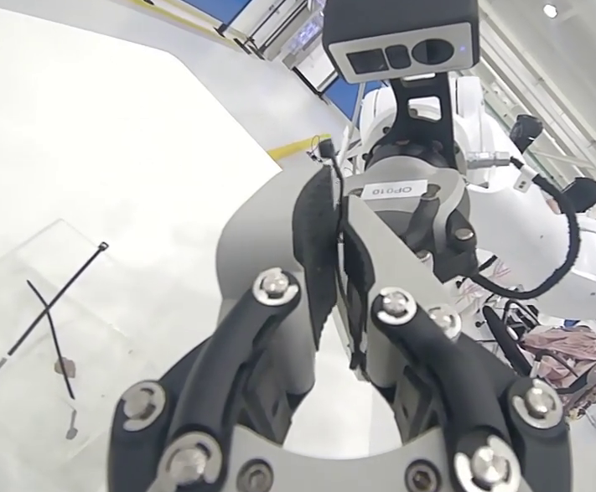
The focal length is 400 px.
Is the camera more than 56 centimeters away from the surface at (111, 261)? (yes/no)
no

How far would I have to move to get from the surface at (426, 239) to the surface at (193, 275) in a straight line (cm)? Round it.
26 centimeters

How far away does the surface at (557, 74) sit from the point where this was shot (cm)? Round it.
425 centimeters

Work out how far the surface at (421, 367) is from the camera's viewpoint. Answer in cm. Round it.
8 centimeters

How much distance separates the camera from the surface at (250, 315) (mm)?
87 millimeters

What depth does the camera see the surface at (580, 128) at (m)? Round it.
4.51 meters

